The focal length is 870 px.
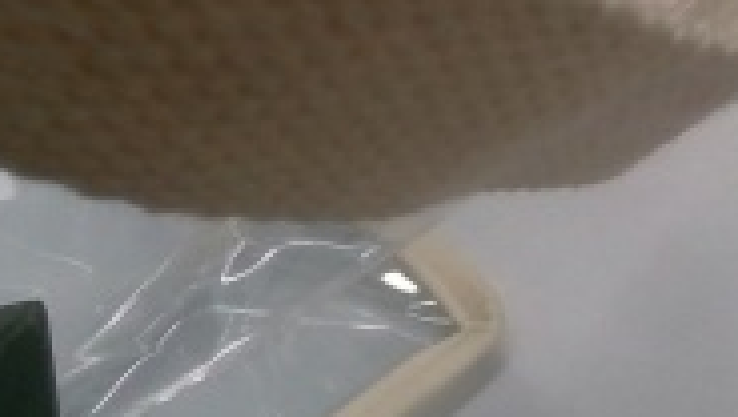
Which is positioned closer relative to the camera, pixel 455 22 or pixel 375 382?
pixel 455 22

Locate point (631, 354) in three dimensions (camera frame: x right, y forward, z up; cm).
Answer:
(5.8, 18.9, -3.2)

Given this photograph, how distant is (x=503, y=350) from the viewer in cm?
18.6

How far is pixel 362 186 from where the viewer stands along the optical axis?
0.06 metres

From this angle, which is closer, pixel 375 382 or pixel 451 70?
pixel 451 70

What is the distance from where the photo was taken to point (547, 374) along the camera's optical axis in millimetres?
182

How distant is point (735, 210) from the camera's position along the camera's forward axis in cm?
23.0

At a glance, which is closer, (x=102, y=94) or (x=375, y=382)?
(x=102, y=94)

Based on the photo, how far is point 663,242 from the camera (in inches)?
8.58

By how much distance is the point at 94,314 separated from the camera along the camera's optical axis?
0.18 metres

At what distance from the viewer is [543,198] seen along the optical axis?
0.737ft

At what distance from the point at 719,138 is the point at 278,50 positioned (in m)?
0.23

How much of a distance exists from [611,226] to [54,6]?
0.635 ft

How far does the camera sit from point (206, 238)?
0.650 ft

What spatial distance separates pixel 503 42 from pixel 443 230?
0.526 ft

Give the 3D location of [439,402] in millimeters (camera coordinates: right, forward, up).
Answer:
(14, 173, -39)

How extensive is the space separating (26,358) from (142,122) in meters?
0.04

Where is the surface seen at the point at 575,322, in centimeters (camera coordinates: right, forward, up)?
(4.6, 19.4, -2.6)

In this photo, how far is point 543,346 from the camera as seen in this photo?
18.8 centimetres

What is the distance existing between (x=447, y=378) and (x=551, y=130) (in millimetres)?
110

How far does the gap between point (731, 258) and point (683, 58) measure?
6.70 inches
